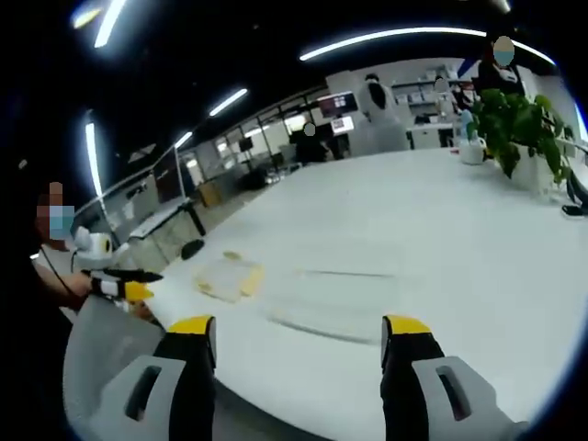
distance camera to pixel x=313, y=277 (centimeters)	31.6
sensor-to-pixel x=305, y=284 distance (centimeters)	30.6
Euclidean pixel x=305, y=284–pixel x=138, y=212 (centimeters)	539.7
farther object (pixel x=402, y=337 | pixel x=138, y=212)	pixel x=138, y=212
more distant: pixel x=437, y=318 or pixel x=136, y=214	pixel x=136, y=214
